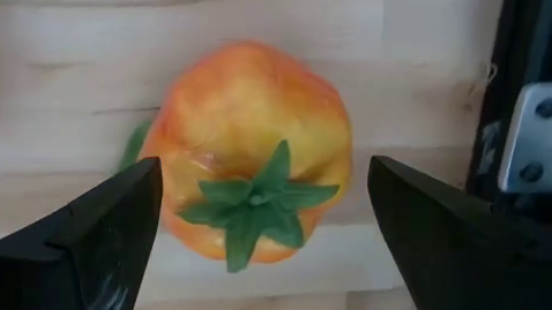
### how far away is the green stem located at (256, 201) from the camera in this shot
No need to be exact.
11 cm, roughly.

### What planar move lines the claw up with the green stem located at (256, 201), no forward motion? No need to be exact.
Move 0 cm left and 1 cm down.

